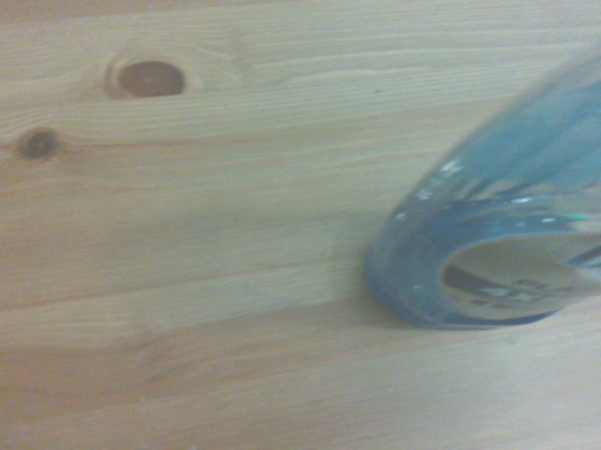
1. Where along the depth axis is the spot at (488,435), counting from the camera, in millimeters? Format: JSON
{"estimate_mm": 249}
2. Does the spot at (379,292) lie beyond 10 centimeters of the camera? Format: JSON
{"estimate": true}
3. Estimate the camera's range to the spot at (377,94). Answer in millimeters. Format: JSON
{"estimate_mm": 287}
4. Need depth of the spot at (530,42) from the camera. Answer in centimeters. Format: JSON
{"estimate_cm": 30.5}
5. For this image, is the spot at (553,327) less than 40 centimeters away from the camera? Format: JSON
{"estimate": true}
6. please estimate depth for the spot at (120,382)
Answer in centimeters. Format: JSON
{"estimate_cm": 23.7}
